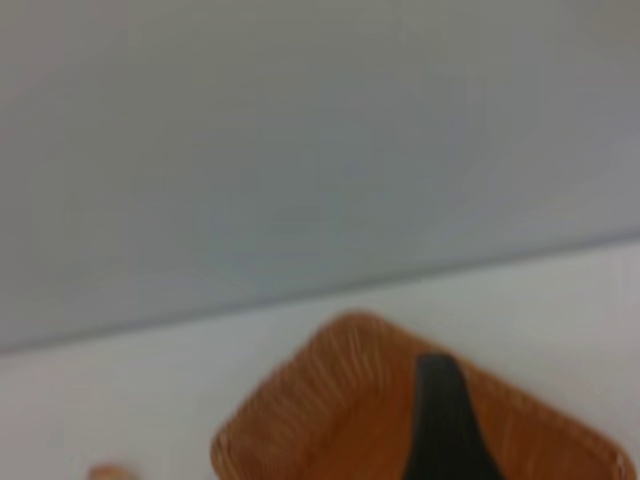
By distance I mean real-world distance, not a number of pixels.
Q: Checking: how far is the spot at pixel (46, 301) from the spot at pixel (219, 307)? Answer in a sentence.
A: The straight-line distance between the spot at pixel (46, 301) and the spot at pixel (219, 307) is 18.8 cm.
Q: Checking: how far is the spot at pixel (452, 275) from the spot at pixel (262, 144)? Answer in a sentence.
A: The straight-line distance between the spot at pixel (452, 275) and the spot at pixel (262, 144) is 25.6 cm.
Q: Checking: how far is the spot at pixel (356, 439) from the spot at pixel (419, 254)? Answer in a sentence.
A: The straight-line distance between the spot at pixel (356, 439) and the spot at pixel (419, 254) is 20.4 cm.
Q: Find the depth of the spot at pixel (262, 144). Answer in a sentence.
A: The distance between the lens and the spot at pixel (262, 144) is 53.9 cm.
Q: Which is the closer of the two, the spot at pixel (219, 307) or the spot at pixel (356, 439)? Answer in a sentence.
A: Of the spot at pixel (356, 439) and the spot at pixel (219, 307), the one nearer the lens is the spot at pixel (356, 439).
